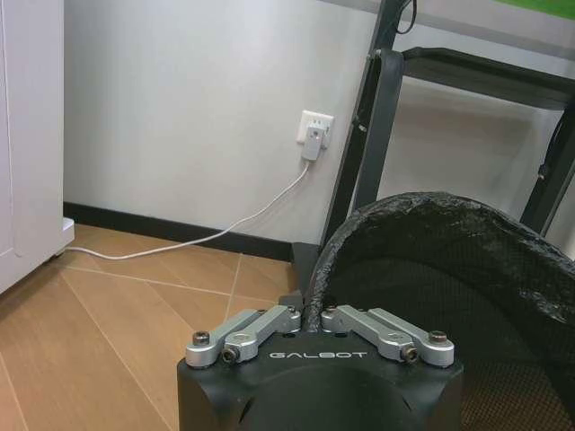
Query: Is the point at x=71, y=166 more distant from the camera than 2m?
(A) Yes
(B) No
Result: B
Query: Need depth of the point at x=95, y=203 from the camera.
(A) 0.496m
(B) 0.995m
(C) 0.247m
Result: B
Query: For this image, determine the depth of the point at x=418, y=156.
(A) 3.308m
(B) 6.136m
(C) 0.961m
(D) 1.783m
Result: C
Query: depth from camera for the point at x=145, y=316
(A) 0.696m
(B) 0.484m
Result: A
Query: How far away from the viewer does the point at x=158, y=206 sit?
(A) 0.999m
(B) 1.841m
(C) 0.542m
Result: A
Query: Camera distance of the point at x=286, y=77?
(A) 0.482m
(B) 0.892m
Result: B
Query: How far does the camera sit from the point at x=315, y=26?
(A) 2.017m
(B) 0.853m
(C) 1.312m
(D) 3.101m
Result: B
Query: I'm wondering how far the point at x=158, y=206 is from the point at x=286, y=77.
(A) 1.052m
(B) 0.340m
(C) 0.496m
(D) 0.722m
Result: C
